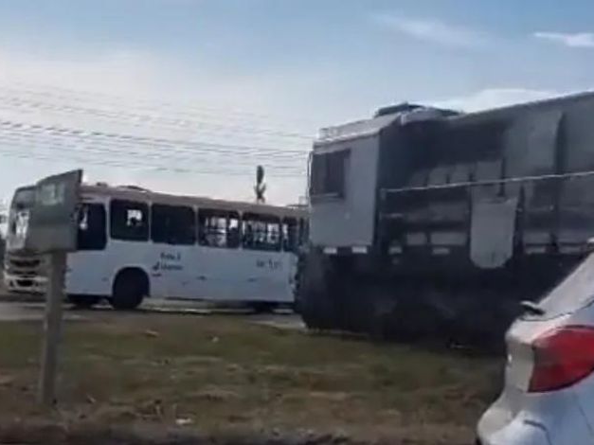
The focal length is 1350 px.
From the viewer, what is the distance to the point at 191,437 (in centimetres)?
1088

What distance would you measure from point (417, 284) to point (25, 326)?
7017mm

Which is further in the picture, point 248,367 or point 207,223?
point 207,223

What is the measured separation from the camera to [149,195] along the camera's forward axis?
3526 centimetres

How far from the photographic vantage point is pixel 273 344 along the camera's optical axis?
68.5 feet

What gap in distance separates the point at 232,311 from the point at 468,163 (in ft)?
59.9

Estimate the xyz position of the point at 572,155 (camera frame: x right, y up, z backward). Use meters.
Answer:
(3.81, 0.92, -18.62)

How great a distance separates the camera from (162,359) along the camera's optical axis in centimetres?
1747

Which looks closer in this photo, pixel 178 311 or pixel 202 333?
pixel 202 333

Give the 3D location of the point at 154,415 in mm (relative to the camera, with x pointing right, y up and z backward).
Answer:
(-1276, -1732, -12145)

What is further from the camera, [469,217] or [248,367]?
[469,217]

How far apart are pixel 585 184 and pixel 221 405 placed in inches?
285

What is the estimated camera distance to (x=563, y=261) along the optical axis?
59.9 ft

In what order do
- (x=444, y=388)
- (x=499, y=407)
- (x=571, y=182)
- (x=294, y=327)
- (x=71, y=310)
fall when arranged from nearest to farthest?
(x=499, y=407) → (x=444, y=388) → (x=571, y=182) → (x=294, y=327) → (x=71, y=310)

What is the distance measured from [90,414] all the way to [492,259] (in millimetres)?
9249

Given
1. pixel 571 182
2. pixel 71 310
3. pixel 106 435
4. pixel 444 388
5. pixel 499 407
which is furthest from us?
pixel 71 310

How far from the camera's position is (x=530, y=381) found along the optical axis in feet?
18.6

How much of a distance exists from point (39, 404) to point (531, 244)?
8.75 m

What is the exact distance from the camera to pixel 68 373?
15158 mm

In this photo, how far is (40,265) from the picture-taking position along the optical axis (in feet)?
113

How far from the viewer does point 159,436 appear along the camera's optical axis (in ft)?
35.8

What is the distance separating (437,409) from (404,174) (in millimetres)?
9367

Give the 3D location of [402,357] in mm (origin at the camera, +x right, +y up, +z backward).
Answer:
(1475, -1894, -18940)
